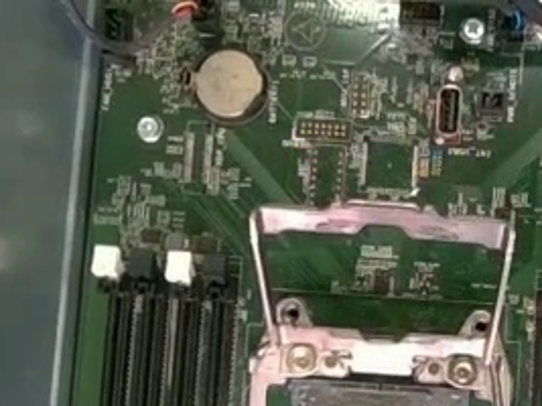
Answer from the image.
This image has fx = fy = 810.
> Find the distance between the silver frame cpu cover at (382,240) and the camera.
It's 9.3 in away.
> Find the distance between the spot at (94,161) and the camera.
It's 10.0 in away.
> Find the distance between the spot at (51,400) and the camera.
It's 9.5 in away.
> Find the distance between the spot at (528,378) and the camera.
It's 8.8 in away.
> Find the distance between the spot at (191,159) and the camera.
It's 9.7 in away.
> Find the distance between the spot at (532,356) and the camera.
It's 8.8 in away.
